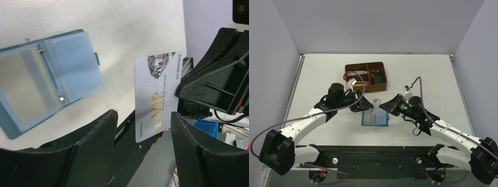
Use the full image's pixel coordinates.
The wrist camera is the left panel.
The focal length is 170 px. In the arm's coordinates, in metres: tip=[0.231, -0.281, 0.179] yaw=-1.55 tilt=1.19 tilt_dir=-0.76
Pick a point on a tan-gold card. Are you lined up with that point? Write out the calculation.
Tan-gold card: pixel (21, 87)
Spot straight below the gripper: (134, 113)
Gap right in the picture ~ -0.024 m
Gap up in the picture ~ 0.016 m
Picture right, in the arm's axes = (cos(yaw), sin(yaw)) = (cos(-1.55), sin(-1.55)) = (0.021, -1.000)
Picture up, in the arm's axes = (-sin(yaw), cos(yaw)) = (1.000, 0.021)
Move = gap right * picture right + gap up * picture up = -0.024 * (0.021, -1.000) + 0.016 * (1.000, 0.021) = (0.015, 0.024) m
New position = tip + move = (0.231, -0.281) + (0.015, 0.024) = (0.246, -0.257) m
Length of the move = sqrt(0.015**2 + 0.024**2) = 0.028 m
Lined up (within 0.02 m)? 0.028 >= 0.02, so no
